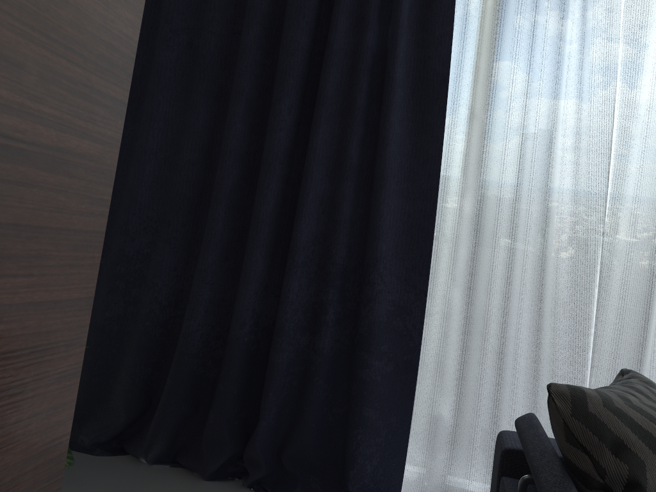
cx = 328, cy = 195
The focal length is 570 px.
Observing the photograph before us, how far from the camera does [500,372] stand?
81.0 inches

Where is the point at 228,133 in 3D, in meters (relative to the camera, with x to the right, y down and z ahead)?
(-0.40, -0.25, 2.29)

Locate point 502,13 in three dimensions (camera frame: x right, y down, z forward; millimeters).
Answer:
(673, -703, 2180)

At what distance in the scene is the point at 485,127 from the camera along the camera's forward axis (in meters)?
2.15

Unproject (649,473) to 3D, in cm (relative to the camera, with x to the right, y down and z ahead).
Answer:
(56, 49, 99)

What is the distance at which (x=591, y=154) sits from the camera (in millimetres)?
2102

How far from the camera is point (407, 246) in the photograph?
2149 millimetres

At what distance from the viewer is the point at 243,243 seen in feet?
7.61

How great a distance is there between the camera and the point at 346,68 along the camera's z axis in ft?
7.46

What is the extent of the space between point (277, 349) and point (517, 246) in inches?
38.6

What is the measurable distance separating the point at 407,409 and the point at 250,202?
1.01 m

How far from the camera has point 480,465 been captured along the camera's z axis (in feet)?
6.74

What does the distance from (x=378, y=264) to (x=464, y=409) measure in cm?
61

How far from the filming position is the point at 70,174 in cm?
98

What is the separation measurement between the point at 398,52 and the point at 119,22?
133 centimetres

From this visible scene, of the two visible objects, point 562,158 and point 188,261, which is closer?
point 562,158

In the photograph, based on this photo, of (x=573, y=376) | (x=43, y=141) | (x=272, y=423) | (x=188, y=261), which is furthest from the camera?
(x=188, y=261)

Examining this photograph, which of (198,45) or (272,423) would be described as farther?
(198,45)

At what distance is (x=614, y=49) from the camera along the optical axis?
2.11 meters

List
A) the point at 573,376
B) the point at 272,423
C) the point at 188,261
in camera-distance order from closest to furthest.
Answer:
1. the point at 573,376
2. the point at 272,423
3. the point at 188,261

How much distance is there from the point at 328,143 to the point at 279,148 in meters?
0.20

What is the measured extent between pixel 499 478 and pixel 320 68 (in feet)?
5.29

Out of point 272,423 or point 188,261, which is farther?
point 188,261
